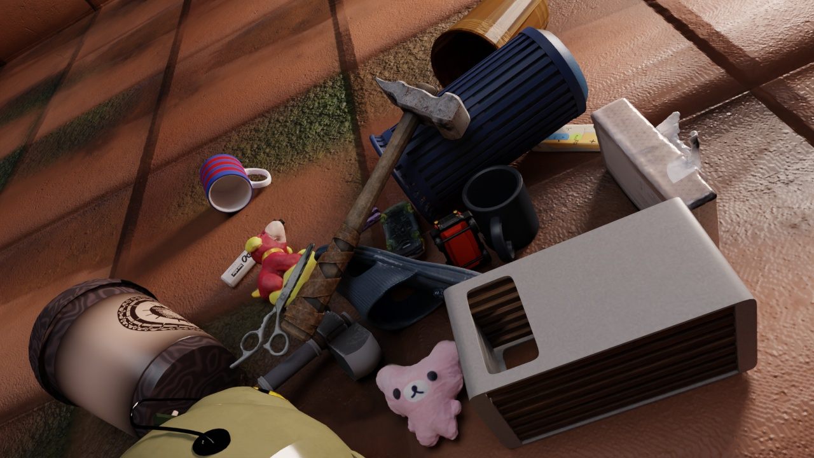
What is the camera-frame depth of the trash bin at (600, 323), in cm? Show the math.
Edge pixels: (466, 392), (754, 297)
Actual span across the view ≈ 27.2 cm
Apparent span = √((754 - 466)² + (392 - 297)²) = 303 px
Focal length ≈ 580 px
Distance from the camera = focal length · actual span / apparent span = 580 · 27.2 / 303 = 52.1 cm
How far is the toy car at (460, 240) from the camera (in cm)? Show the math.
Edge pixels: (447, 215), (474, 269)
Actual span across the view ≈ 6.9 cm
Apparent span = √((474 - 447)² + (269 - 215)²) = 60 px
Distance from the camera = focal length · actual span / apparent span = 580 · 6.9 / 60 = 66.7 cm
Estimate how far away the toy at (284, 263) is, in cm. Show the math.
Edge pixels: (275, 219), (274, 304)
Actual span across the view ≈ 11.7 cm
Apparent span = √((275 - 274)² + (304 - 219)²) = 85 px
Distance from the camera = focal length · actual span / apparent span = 580 · 11.7 / 85 = 79.8 cm
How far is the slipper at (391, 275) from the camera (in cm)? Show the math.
Edge pixels: (355, 249), (475, 276)
Actual span across the view ≈ 14.0 cm
Apparent span = √((475 - 355)² + (276 - 249)²) = 123 px
Distance from the camera = focal length · actual span / apparent span = 580 · 14.0 / 123 = 66.0 cm
